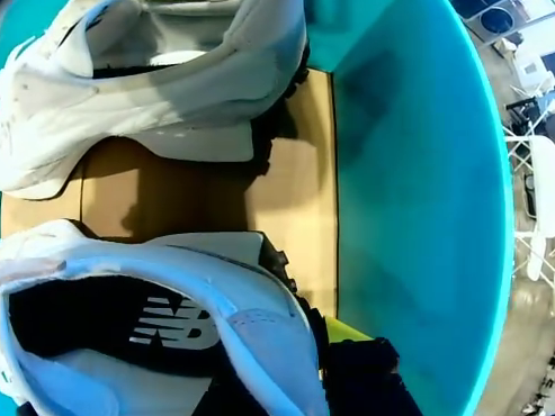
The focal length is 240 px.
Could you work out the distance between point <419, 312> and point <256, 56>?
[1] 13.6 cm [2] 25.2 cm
[1] 13.6 cm
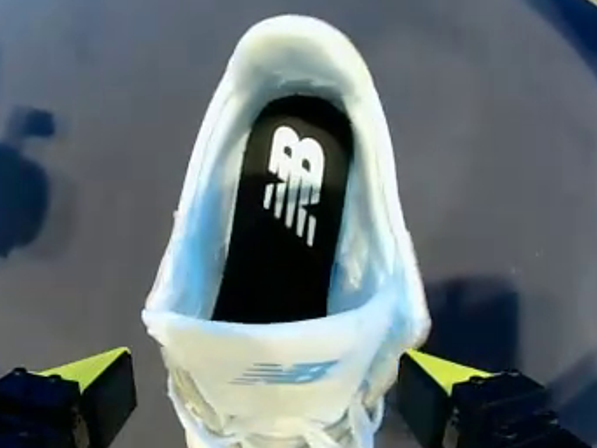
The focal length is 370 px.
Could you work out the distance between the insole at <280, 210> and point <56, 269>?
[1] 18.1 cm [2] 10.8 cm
[1] 18.1 cm
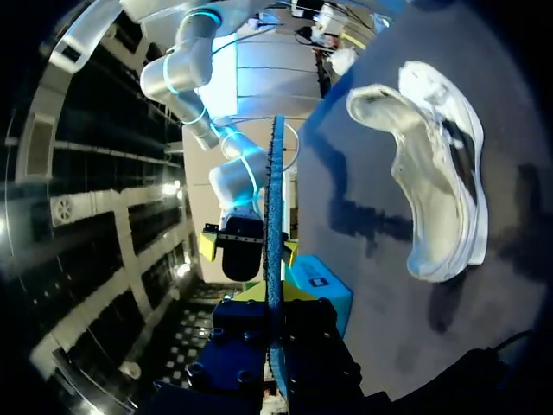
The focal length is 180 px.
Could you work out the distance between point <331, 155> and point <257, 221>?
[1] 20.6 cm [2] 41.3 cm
[2] 41.3 cm
